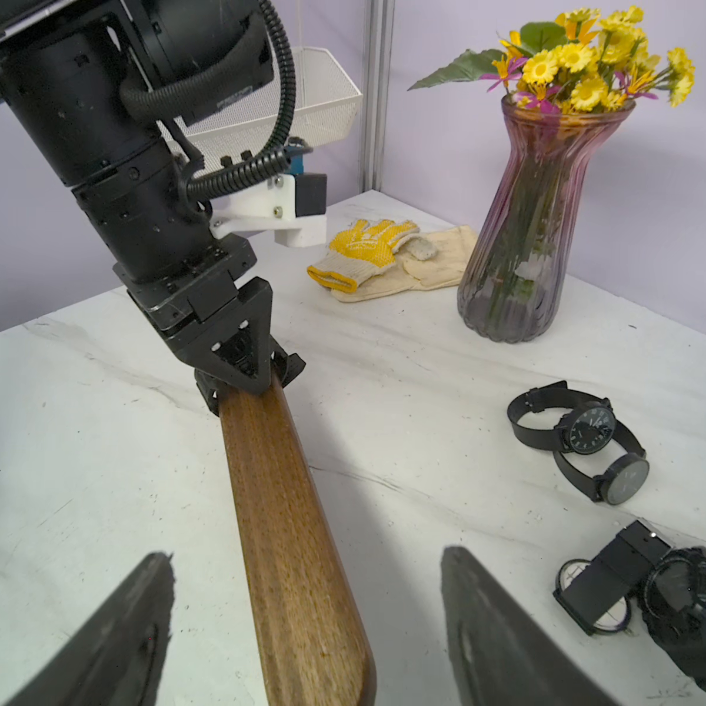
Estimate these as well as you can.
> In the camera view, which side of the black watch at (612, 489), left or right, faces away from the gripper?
right
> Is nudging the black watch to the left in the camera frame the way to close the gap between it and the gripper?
yes
